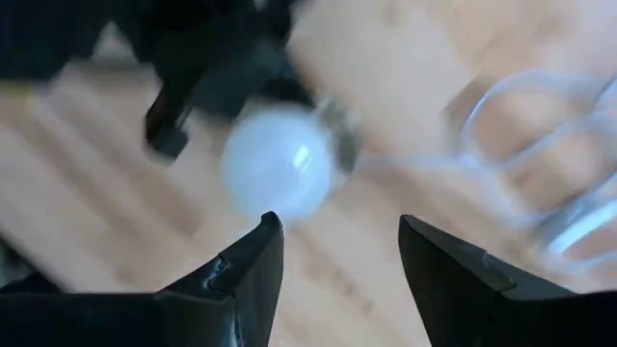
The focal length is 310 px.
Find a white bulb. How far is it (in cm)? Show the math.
Location: (277, 164)
Edge pixels: (222, 155), (332, 170)
Apparent size = √((332 − 222)² + (170 − 155)²) = 111 px
Physical size ≈ 5.6 cm
Depth = focal length × physical size / apparent size = 310 × 5.6 / 111 = 15.6 cm
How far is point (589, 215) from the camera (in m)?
0.28
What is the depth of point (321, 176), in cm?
15.2
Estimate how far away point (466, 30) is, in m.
0.26
